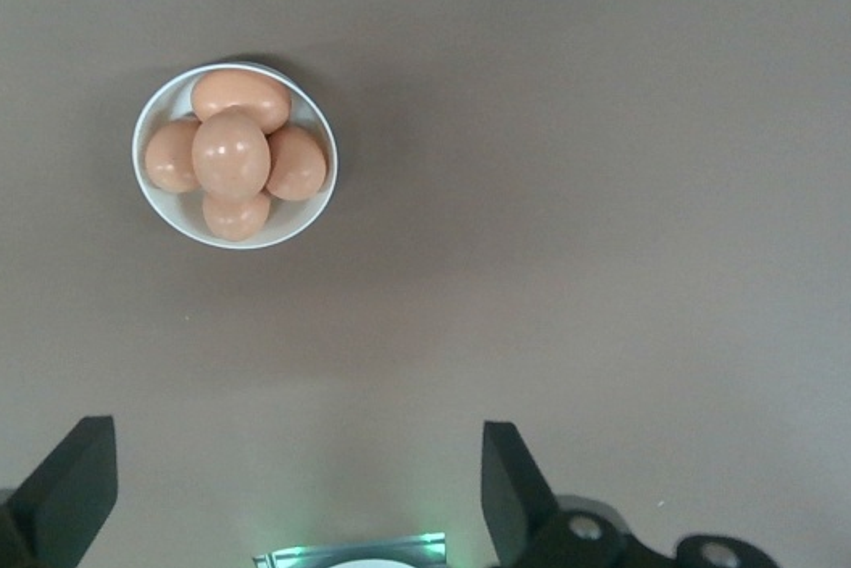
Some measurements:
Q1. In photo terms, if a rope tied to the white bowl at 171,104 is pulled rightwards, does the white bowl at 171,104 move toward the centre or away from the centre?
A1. Toward the centre

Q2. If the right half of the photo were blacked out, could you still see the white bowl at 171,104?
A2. Yes

